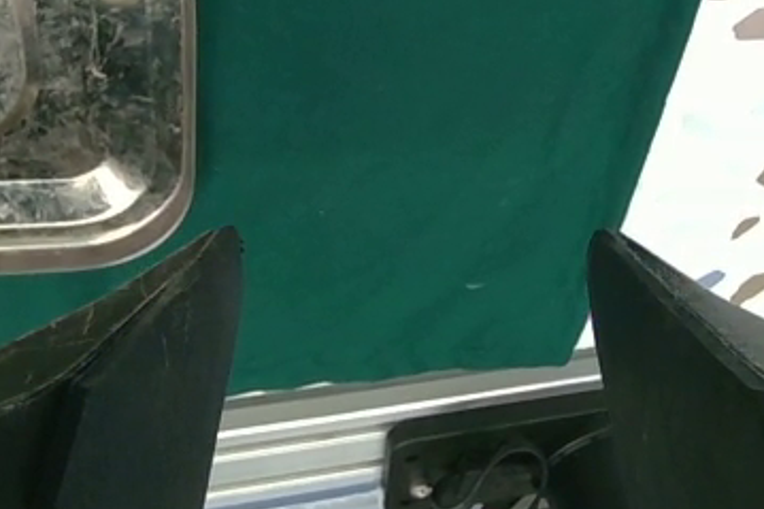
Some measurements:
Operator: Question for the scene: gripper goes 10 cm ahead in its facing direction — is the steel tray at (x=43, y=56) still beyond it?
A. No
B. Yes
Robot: A
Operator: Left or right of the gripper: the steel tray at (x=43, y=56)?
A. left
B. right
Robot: A
